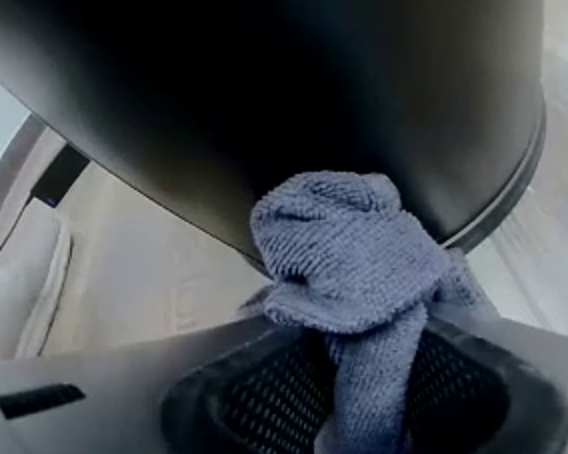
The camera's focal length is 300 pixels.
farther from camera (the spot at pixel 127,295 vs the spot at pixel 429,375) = spot at pixel 127,295
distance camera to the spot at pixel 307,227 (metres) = 0.088
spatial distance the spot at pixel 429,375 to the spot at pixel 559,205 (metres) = 0.091
